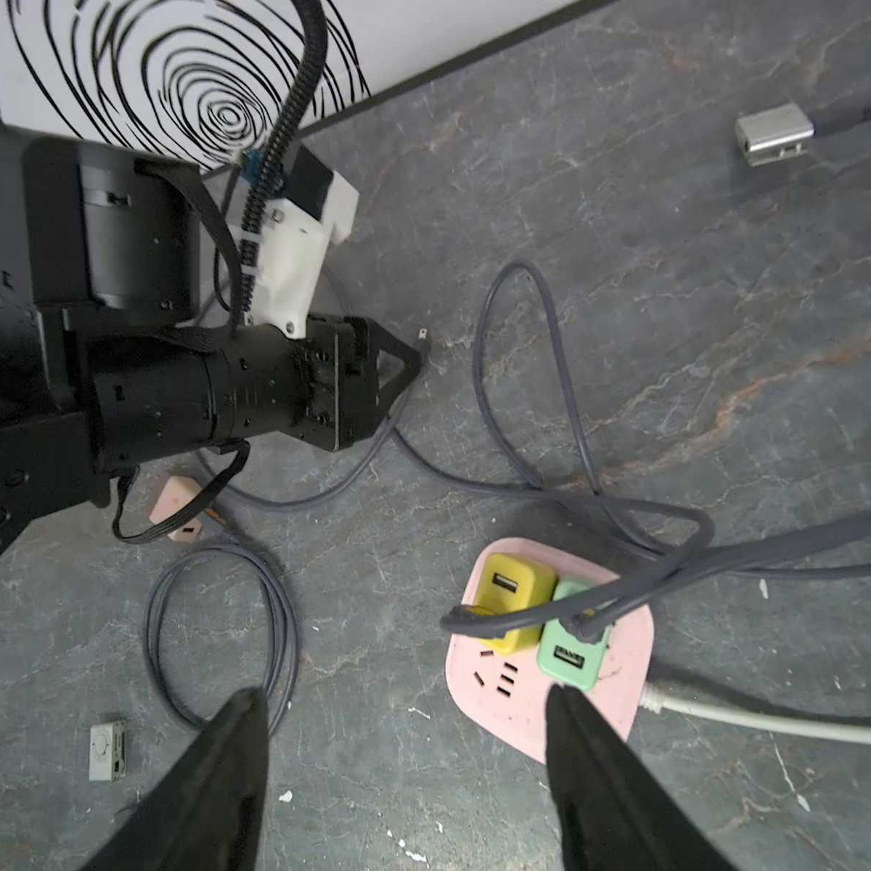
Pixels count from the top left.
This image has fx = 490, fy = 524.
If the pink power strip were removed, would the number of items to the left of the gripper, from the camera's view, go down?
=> no
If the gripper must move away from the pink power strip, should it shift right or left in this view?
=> left
